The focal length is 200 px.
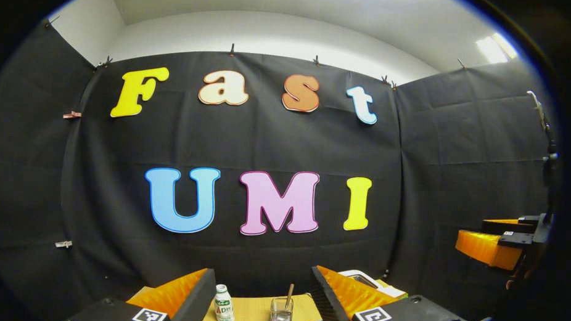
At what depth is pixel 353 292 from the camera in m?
0.088

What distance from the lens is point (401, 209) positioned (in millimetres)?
1012

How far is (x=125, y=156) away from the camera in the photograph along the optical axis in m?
0.678

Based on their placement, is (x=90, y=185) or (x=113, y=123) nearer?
(x=90, y=185)

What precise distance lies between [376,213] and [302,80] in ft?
2.996

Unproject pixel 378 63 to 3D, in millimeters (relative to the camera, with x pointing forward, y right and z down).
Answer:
(1289, 775, -903)

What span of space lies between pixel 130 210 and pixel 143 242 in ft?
0.567

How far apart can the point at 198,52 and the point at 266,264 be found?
1.315m

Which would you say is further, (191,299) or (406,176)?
(406,176)

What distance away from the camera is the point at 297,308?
1.817 ft

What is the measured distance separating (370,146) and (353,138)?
0.119 m

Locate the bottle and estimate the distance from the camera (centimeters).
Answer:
[223,312], 42.3 centimeters

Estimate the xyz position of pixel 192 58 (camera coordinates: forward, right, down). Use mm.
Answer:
(879, -485, -670)

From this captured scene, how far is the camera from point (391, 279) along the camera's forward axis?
850mm

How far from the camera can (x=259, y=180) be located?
2.747 feet

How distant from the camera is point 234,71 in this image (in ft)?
3.024

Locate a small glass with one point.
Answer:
(281, 312)

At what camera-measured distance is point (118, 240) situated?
1.884 feet

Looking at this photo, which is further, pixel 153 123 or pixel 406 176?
pixel 406 176
